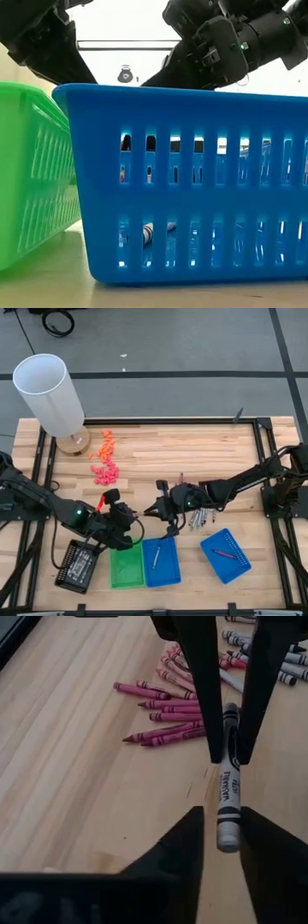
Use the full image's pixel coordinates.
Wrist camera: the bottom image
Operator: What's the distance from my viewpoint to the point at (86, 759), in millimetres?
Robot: Looks like 317 mm.
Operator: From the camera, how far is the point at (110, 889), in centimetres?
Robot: It's roughly 3.5 cm from the lens.
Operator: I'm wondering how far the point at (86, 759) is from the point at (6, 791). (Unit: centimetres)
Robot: Just about 9.8 cm.
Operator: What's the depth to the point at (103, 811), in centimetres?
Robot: I'd say 27.5 cm.
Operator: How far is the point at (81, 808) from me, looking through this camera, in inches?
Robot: 11.3 in from the camera.
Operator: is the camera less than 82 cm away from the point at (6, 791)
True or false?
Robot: true
